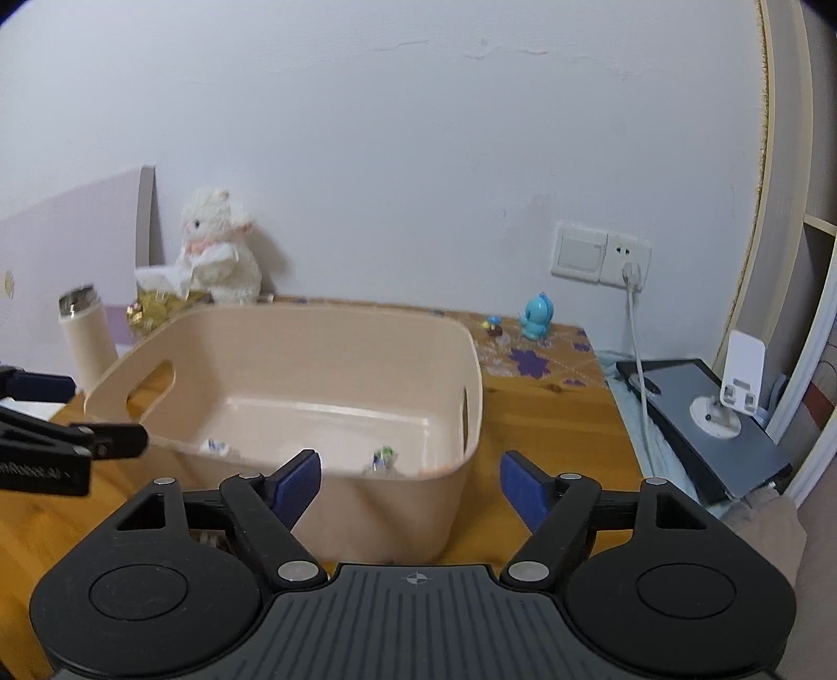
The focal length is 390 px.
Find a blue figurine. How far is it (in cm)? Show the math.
Pixel: (536, 319)
Edge pixels: (530, 339), (542, 292)
Apparent size = √((542 − 530)² + (339 − 292)²) = 49 px
Physical size ≈ 7.5 cm
Depth = focal length × physical size ÷ apparent size = 390 × 7.5 ÷ 49 = 59.7 cm
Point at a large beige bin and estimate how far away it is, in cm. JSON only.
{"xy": [274, 381], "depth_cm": 41.1}
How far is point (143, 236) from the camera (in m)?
0.635
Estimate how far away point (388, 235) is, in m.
0.632
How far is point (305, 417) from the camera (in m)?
0.408
